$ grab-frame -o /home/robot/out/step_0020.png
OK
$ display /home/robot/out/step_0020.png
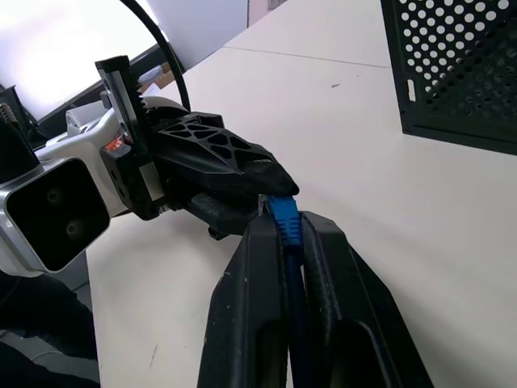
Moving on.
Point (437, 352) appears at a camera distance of 151 millimeters.
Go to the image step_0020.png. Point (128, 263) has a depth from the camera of 296 millimeters.
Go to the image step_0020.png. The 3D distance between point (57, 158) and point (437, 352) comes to 202 millimeters.
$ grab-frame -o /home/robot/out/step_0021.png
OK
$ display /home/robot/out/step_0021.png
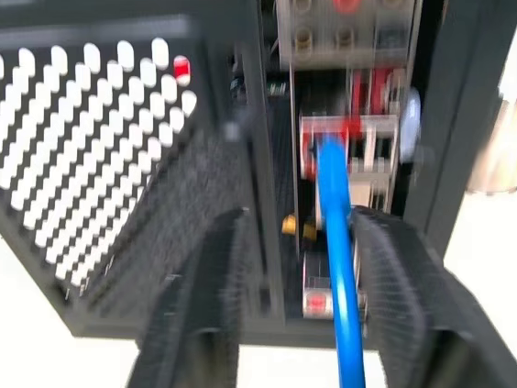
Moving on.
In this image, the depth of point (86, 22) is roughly 106 millimeters.
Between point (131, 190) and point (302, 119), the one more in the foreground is point (302, 119).
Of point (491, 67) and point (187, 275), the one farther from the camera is point (491, 67).
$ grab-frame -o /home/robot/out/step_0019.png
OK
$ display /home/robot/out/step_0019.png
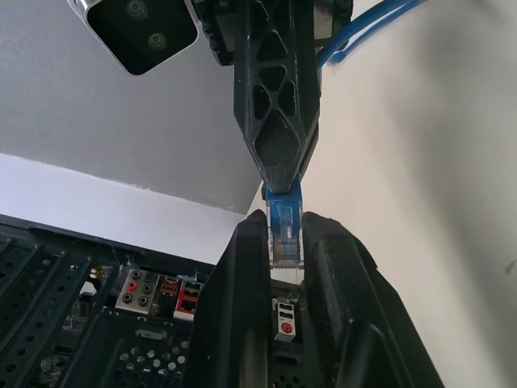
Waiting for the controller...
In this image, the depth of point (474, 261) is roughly 152 millimeters.
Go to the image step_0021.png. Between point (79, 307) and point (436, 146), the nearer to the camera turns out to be point (436, 146).
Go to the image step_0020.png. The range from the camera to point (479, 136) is 218 millimeters.
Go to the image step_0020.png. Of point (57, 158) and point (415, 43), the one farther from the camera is point (415, 43).
